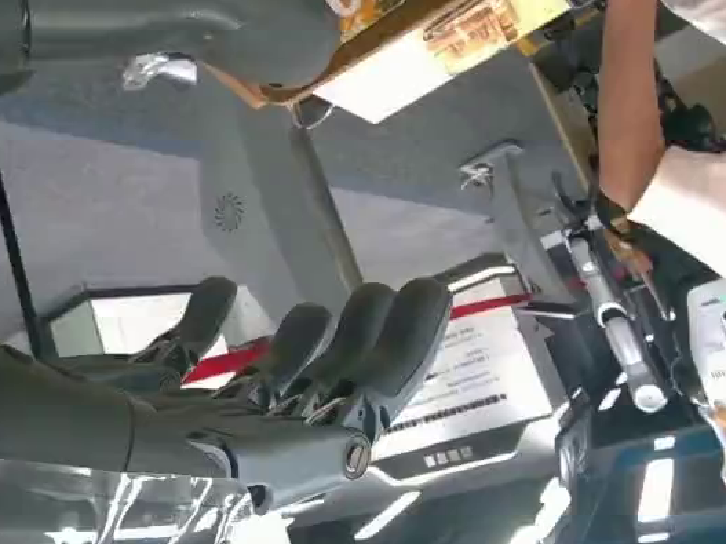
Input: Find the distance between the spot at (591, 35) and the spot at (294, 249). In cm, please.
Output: approximately 145.7cm
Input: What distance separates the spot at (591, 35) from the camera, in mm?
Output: approximately 2126mm
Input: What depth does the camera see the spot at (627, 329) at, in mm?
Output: approximately 1925mm
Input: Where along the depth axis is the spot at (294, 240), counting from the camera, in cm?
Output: approximately 135.2cm
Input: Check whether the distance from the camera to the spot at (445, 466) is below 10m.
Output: yes
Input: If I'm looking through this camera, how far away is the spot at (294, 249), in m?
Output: approximately 1.338m
